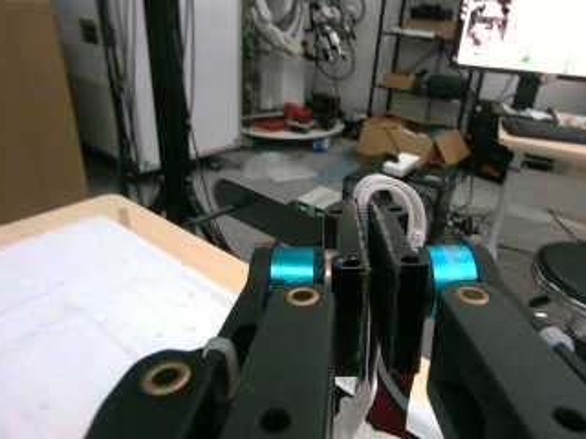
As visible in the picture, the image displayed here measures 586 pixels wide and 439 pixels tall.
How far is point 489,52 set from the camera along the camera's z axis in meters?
1.361

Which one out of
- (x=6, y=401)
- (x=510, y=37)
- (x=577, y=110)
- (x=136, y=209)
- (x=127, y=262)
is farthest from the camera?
(x=577, y=110)

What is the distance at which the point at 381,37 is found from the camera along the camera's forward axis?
3118mm

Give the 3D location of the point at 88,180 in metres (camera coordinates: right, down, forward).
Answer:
(-1.103, -0.213, 2.224)

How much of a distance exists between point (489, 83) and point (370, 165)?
168.1 centimetres

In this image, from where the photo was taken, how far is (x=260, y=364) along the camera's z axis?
0.180 ft

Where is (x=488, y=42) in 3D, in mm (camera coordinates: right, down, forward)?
(688, -623, 1352)

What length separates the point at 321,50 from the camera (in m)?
2.867

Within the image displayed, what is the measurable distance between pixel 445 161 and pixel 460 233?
2.175 feet

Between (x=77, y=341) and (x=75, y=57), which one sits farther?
(x=75, y=57)

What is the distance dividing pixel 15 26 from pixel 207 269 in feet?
5.158

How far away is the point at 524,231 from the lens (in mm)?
2060

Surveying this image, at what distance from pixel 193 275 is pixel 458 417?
44.2cm

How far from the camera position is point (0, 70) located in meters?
1.551

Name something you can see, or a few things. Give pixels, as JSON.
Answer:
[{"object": "white cord", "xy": [396, 185]}]

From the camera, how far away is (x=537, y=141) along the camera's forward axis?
1.121m

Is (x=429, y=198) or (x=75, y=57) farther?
(x=75, y=57)

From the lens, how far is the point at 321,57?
2865 millimetres
